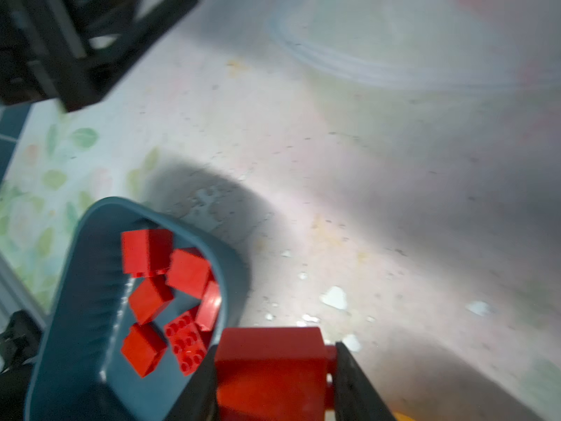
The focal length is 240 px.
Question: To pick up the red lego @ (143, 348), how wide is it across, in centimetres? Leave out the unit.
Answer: 4

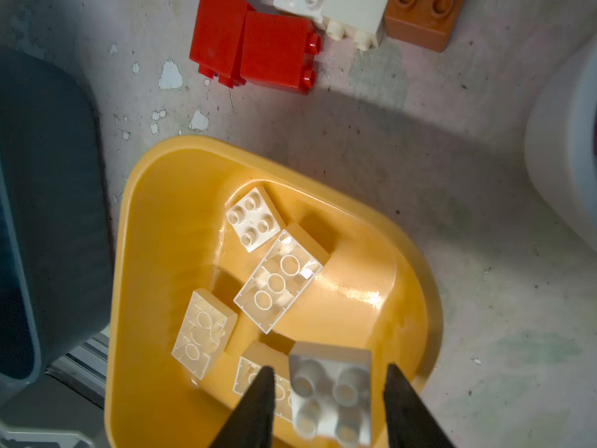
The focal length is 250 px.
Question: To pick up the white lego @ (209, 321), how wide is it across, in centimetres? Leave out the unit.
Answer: 4

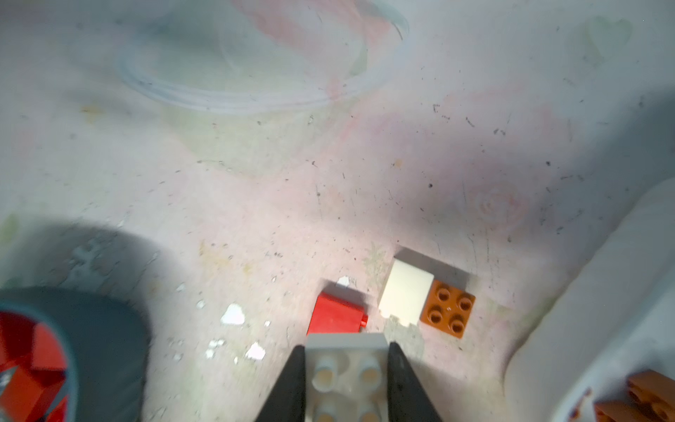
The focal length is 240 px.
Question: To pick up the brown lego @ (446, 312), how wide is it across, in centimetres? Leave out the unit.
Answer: 3

